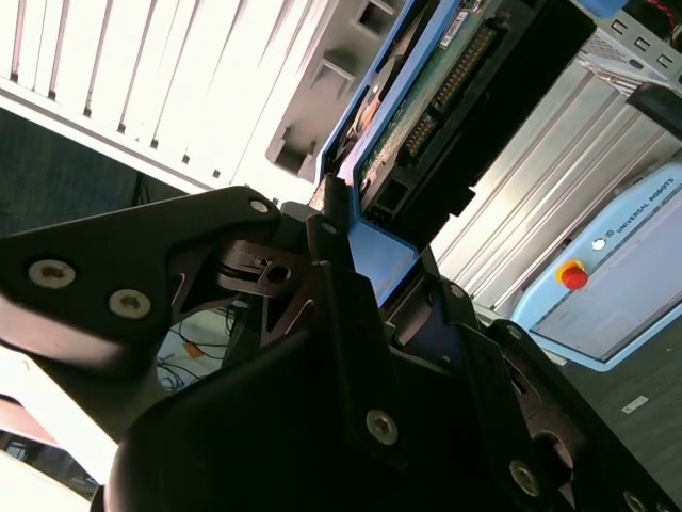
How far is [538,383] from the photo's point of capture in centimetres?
11.0

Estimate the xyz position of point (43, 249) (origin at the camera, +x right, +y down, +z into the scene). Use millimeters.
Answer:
(-51, -1, 72)

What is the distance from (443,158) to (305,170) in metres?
0.390

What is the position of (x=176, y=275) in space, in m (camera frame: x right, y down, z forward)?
(-0.036, 0.005, 0.092)

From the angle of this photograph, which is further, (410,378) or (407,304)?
(407,304)

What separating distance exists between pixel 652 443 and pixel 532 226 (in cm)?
232.8

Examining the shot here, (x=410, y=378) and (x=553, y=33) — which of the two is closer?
(x=410, y=378)

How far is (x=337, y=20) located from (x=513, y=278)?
409 mm

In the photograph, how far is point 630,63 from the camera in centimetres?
31.2

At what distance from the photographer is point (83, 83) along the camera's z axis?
0.469 m

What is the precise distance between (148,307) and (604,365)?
29.29 inches

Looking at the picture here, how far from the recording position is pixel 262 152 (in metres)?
0.508

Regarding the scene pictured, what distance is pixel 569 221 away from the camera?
1.799ft

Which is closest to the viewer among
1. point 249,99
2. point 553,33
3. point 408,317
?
point 553,33

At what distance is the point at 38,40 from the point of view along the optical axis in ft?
1.464

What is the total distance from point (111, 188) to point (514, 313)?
133.4 cm

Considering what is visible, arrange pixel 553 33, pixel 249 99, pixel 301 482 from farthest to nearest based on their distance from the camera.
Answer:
pixel 249 99 > pixel 553 33 > pixel 301 482

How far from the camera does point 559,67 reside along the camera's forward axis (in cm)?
11.5

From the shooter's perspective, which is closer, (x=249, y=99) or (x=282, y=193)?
(x=249, y=99)

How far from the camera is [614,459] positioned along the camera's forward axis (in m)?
0.093

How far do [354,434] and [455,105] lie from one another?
9.7cm

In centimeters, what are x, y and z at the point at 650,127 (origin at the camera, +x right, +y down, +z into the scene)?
(35.7, -14.4, 48.0)

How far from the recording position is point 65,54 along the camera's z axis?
453 mm
